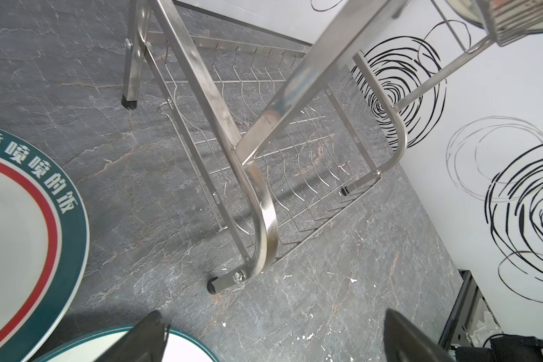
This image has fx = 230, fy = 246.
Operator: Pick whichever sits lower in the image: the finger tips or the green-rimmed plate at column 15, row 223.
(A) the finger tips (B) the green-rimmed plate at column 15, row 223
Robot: A
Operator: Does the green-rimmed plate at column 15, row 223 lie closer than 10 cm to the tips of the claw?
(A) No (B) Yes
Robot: A
